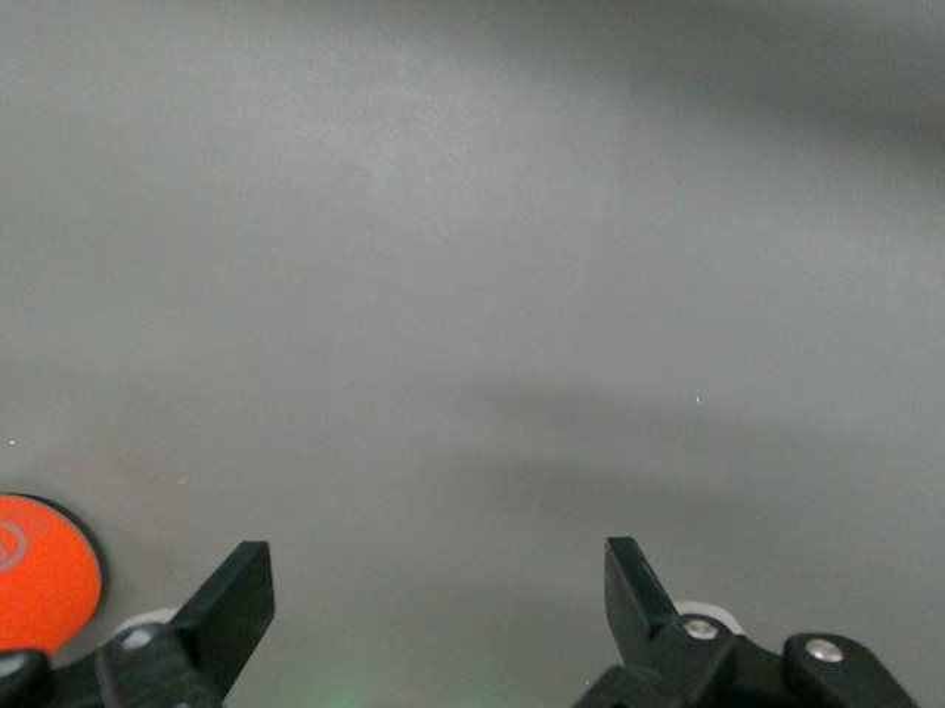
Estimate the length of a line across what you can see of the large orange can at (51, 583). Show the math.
Physical span ~ 14.5 cm
Edge pixels: (51, 506), (51, 654)
Span in the image = 654 - 506 = 148 px
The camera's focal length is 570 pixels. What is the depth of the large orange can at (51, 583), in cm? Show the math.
Depth = focal length * physical span / span in the image = 570 * 14.5 / 148 = 55.8 cm
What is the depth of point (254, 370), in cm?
58.5
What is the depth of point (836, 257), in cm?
54.2
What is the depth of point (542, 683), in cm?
65.2
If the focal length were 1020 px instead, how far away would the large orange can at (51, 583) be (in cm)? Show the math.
Depth = focal length * physical span / span in the image = 1020 * 14.5 / 148 = 99.9 cm
